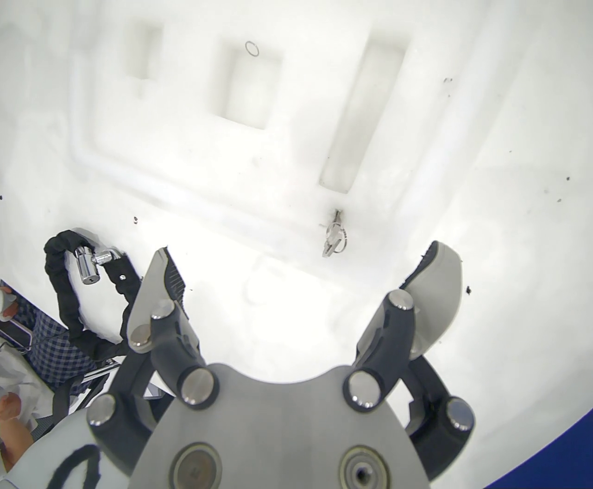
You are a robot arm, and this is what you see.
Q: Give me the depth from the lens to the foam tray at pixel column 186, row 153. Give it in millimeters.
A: 178
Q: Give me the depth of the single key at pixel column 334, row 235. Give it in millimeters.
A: 161
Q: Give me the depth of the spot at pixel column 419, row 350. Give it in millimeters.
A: 74
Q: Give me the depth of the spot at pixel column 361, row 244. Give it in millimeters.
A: 158
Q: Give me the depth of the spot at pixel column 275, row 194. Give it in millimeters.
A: 169
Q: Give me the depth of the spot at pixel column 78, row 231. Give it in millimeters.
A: 291
